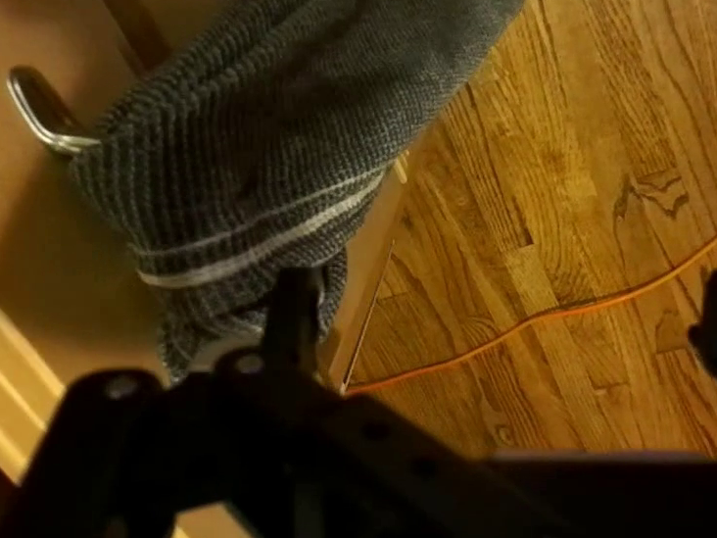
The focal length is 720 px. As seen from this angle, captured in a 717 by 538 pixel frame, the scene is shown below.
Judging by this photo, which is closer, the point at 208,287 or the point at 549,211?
the point at 208,287

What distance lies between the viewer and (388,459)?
8.8 centimetres

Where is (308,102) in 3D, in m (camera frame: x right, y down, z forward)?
(-0.019, -0.065, 0.276)

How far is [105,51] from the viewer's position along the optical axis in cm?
25.8

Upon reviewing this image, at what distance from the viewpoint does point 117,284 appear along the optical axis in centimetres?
23.4

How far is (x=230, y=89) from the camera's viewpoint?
23.4cm

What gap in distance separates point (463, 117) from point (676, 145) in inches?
11.76

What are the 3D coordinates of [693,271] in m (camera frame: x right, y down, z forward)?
(0.511, 0.004, 1.084)

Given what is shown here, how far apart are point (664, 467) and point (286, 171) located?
18.7 centimetres

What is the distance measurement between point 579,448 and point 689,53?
737 mm

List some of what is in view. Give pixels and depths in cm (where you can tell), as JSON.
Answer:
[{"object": "thin orange cord", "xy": [609, 301]}, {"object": "curved metal handle", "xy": [29, 111], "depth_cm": 21.7}]

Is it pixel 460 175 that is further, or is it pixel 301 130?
pixel 460 175

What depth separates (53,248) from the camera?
0.706 feet

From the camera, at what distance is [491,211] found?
1.110m

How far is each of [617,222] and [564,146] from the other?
0.486 ft

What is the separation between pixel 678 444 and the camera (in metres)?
1.267

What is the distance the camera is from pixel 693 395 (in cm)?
120.6

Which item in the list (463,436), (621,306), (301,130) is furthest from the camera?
(463,436)
